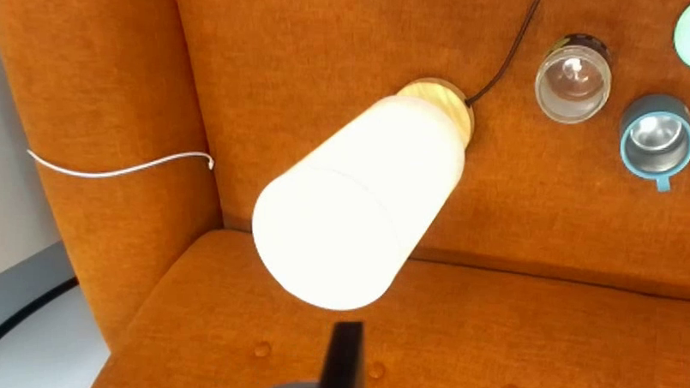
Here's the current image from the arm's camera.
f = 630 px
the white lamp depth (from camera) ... 564 millimeters
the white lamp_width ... 139 millimeters
